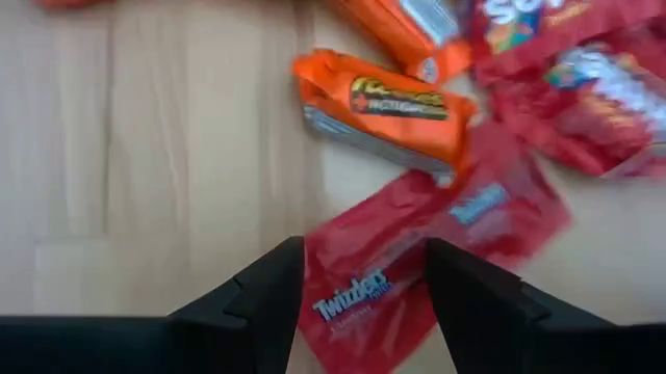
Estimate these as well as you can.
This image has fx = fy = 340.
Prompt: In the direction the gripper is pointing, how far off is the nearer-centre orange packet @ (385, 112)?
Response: 1.9 cm

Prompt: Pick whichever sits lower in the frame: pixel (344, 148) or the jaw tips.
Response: the jaw tips

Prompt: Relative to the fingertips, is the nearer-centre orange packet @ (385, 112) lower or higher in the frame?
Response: higher

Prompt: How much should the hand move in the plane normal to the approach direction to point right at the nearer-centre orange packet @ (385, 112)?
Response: right 0.6 cm and up 4.0 cm

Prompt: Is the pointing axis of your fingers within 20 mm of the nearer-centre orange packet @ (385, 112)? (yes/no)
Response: no

